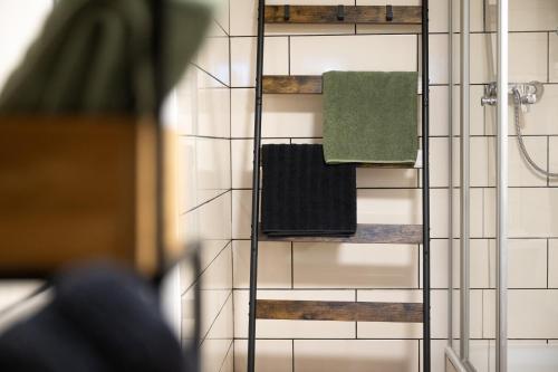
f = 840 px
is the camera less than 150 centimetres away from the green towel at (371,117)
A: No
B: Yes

A: No

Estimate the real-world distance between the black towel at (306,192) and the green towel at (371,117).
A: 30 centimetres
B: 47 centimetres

A: 30 centimetres

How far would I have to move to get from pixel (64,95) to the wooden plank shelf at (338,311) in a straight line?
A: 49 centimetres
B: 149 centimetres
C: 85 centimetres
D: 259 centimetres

B: 149 centimetres

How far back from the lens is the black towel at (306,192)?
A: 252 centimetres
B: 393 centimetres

A: 252 centimetres

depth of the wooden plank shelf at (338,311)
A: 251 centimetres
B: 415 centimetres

A: 251 centimetres

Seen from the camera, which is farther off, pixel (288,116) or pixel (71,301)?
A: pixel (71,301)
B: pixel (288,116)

B: pixel (288,116)

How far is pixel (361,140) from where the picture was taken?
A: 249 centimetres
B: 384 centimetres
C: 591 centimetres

A: 249 centimetres

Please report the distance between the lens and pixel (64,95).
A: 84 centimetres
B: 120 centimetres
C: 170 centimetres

B: 120 centimetres

